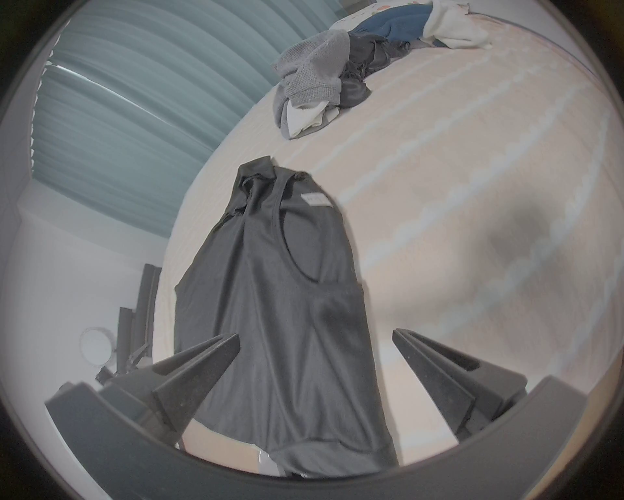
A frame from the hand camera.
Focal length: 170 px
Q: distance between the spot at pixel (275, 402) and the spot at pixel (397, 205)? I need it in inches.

9.3 inches

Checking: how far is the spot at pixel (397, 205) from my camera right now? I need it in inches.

5.5 inches

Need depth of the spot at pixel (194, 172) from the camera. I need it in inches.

54.1 inches

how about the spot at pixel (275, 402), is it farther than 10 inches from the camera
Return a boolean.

false

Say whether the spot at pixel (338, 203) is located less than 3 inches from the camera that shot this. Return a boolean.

false

